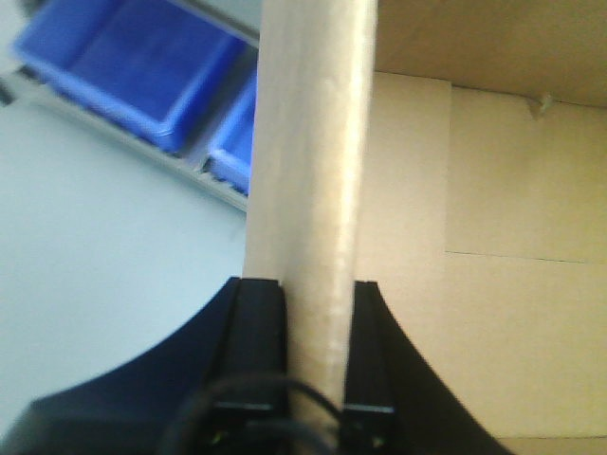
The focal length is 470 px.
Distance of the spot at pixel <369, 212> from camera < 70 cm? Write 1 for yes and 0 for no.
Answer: 1
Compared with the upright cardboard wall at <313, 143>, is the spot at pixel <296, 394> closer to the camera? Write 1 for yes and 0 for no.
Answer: 1
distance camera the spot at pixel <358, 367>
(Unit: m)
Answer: 0.076 m.
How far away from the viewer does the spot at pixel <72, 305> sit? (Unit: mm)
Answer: 981 mm.
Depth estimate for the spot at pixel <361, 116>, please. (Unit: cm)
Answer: 9.3 cm.
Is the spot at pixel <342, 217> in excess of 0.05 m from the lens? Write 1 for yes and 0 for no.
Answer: 1
